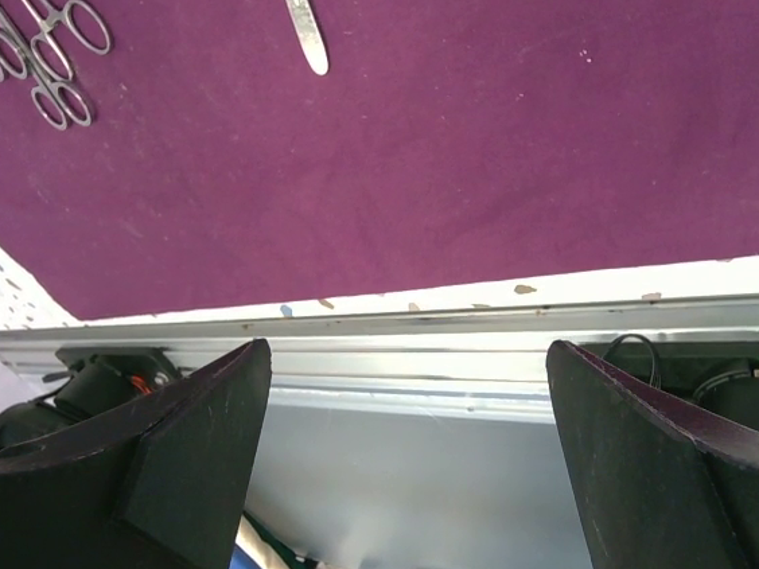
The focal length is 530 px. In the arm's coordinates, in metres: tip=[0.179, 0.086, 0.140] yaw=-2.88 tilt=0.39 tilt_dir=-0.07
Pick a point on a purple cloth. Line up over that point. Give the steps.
Purple cloth: at (520, 117)
Spot straight below the gripper: (515, 142)
Error right in the picture: about 0.000 m
Error up in the picture: about 0.012 m
Picture right, in the arm's axes = (cos(yaw), sin(yaw)) = (cos(-2.88), sin(-2.88)) = (-0.966, -0.259)
Picture up, in the arm's axes = (-sin(yaw), cos(yaw)) = (0.259, -0.966)
Move = error right * picture right + error up * picture up = 0.000 * (-0.966, -0.259) + 0.012 * (0.259, -0.966) = (0.003, -0.012) m
Goal = tip + move = (0.179, 0.086) + (0.003, -0.012) = (0.182, 0.074) m
Length of the move = sqrt(0.003^2 + (-0.012)^2) = 0.012 m
Lined up already (within 0.02 m)? 0.012 < 0.02, so yes
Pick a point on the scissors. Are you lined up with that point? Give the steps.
Scissors: at (57, 16)
Spot straight below the gripper: (515, 142)
Error right in the picture: about -0.255 m
Error up in the picture: about 0.029 m
Picture right, in the arm's axes = (cos(yaw), sin(yaw)) = (cos(-2.88), sin(-2.88)) = (-0.966, -0.259)
Picture up, in the arm's axes = (-sin(yaw), cos(yaw)) = (0.259, -0.966)
Move = error right * picture right + error up * picture up = -0.255 * (-0.966, -0.259) + 0.029 * (0.259, -0.966) = (0.254, 0.038) m
Goal = tip + move = (0.179, 0.086) + (0.254, 0.038) = (0.433, 0.124) m
Length of the move = sqrt(0.254^2 + 0.038^2) = 0.257 m
Lined up (within 0.02 m)? 0.257 >= 0.02, so no
